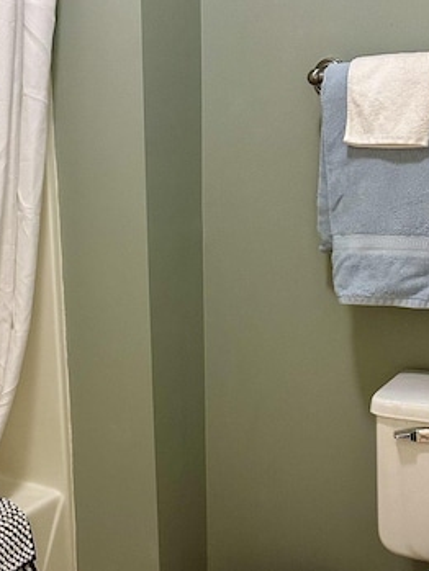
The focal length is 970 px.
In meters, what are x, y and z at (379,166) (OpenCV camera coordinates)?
(0.30, -0.22, 1.81)

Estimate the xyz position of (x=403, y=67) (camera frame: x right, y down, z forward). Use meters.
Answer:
(0.33, -0.39, 1.77)

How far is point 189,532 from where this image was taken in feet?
7.24

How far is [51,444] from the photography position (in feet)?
7.04

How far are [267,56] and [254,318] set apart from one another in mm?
549

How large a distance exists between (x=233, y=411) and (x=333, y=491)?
0.28m

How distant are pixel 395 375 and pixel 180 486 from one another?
54cm

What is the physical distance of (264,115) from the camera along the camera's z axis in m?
2.03

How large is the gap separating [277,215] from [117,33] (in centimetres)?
50

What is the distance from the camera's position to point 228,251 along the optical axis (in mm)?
2116

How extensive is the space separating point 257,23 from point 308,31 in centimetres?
11

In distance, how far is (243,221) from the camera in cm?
209

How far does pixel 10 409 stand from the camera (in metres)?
2.09

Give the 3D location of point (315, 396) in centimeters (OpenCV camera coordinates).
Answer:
(21, 24, 209)

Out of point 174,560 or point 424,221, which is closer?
point 424,221

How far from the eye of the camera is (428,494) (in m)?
1.80

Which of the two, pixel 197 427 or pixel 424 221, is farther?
pixel 197 427

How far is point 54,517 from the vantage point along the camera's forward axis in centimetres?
213

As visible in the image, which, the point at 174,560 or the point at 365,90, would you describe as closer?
the point at 365,90

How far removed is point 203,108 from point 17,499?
95 cm

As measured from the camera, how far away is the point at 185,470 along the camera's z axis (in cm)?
216
